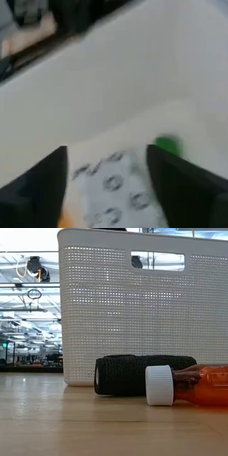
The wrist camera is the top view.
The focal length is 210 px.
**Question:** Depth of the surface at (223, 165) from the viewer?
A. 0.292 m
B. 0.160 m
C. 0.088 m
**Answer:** A

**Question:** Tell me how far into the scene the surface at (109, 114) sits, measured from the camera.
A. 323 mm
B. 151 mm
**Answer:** A

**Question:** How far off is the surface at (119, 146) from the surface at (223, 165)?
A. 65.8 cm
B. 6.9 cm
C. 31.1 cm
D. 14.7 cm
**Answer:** D

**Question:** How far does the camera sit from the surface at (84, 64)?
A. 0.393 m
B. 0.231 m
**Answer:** B

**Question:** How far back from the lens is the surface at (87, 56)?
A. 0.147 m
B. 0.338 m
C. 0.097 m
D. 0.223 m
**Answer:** D

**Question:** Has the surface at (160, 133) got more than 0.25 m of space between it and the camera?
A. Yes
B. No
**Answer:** A

